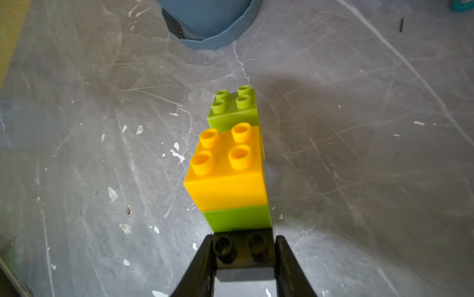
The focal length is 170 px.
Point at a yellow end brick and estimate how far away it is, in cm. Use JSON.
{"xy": [224, 181], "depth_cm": 6.7}
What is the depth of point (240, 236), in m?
0.083
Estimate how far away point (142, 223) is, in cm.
20.7
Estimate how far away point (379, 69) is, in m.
0.149
